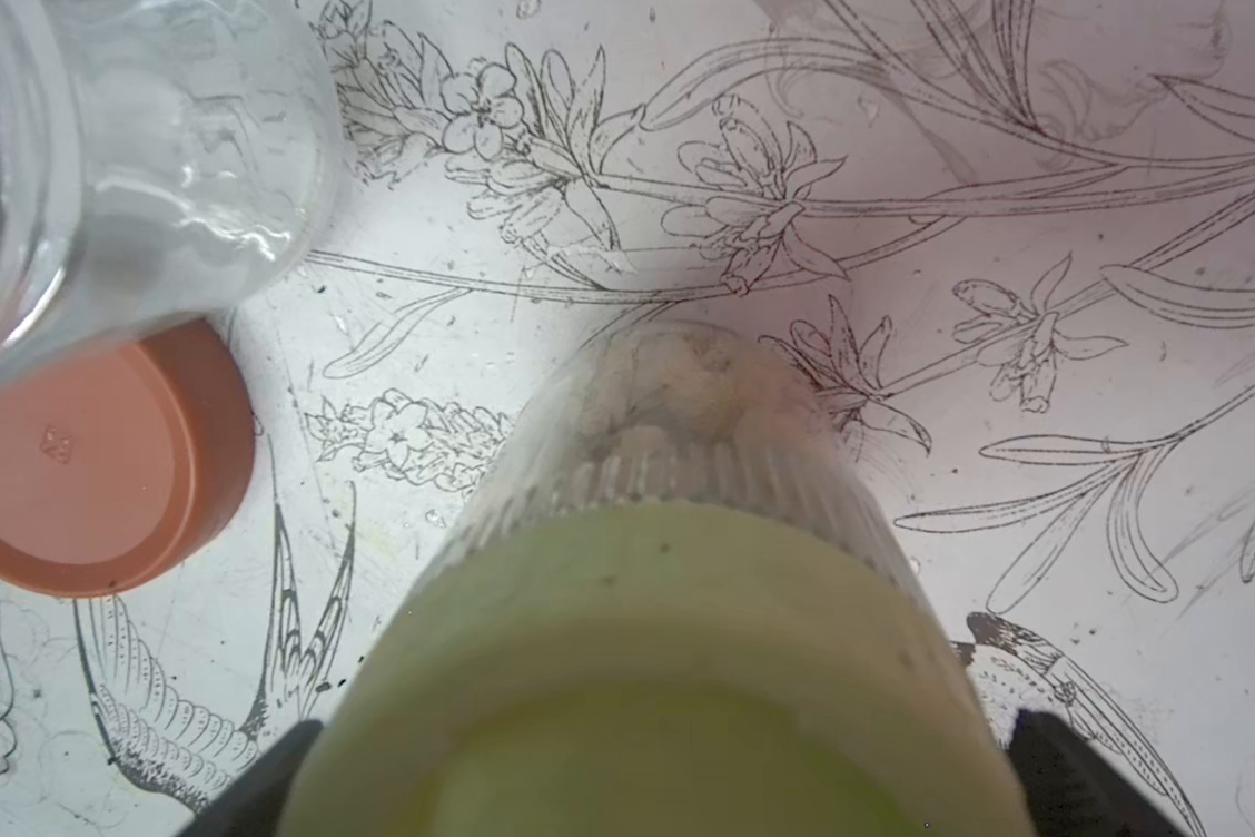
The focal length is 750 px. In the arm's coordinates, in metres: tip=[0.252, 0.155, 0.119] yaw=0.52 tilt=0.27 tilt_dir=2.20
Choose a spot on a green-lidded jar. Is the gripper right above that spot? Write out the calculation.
Green-lidded jar: pixel (659, 788)
Going straight down, the gripper lands at: (678, 766)
Offset right in the picture ≈ 0.000 m
Offset up in the picture ≈ 0.015 m (measured parallel to the ground, though from here the point appears below the landing spot)
Picture right, in the arm's axes = (cos(yaw), sin(yaw)) = (cos(0.52), sin(0.52)) = (0.868, 0.497)
Picture up, in the arm's axes = (-sin(yaw), cos(yaw)) = (-0.497, 0.868)
Move = offset right * picture right + offset up * picture up = 0.000 * (0.868, 0.497) + 0.015 * (-0.497, 0.868) = (-0.007, 0.013) m
Goal = tip + move = (0.252, 0.155) + (-0.007, 0.013) = (0.245, 0.168) m
Distance to move = sqrt((-0.007)^2 + 0.013^2) = 0.015 m
Lined up (within 0.02 m)? 0.015 < 0.02, so yes
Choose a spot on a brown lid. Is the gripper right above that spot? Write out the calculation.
Brown lid: pixel (80, 478)
Going straight down, the gripper lands at: (678, 766)
Offset right in the picture ≈ -0.159 m
Offset up in the picture ≈ -0.004 m
Picture right, in the arm's axes = (cos(yaw), sin(yaw)) = (cos(0.52), sin(0.52)) = (0.868, 0.497)
Picture up, in the arm's axes = (-sin(yaw), cos(yaw)) = (-0.497, 0.868)
Move = offset right * picture right + offset up * picture up = -0.159 * (0.868, 0.497) + (-0.004) * (-0.497, 0.868) = (-0.136, -0.082) m
Goal = tip + move = (0.252, 0.155) + (-0.136, -0.082) = (0.116, 0.073) m
Distance to move = sqrt((-0.136)^2 + (-0.082)^2) = 0.159 m
Lined up (within 0.02 m)? 0.159 >= 0.02, so no
